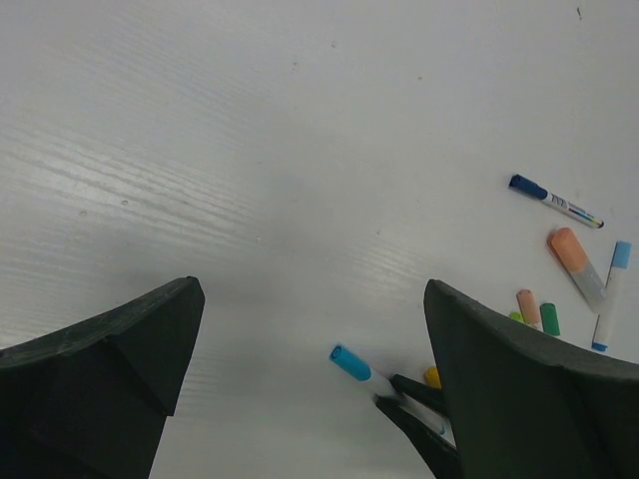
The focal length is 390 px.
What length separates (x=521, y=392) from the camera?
0.074 m

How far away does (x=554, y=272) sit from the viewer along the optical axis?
0.379 meters

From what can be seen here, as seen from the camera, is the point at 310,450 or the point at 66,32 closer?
the point at 66,32

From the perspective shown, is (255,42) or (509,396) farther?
(255,42)

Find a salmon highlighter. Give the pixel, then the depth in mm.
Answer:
[576,261], 368 mm

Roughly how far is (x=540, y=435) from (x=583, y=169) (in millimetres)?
414

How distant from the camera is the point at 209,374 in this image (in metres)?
0.234

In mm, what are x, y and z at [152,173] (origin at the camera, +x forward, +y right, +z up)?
(217, -96, 39)

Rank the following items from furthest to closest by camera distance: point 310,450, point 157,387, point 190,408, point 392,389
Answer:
1. point 392,389
2. point 310,450
3. point 190,408
4. point 157,387

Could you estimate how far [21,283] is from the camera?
0.192 meters

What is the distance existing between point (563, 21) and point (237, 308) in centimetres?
40.9

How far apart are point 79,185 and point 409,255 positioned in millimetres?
220

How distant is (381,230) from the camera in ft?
0.941

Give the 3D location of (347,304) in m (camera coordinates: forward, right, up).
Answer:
(0.276, 0.017, -0.043)

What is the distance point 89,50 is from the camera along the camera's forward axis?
0.661 feet

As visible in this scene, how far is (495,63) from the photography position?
0.336 metres

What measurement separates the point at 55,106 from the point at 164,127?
0.170 feet

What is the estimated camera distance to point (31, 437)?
6.6cm
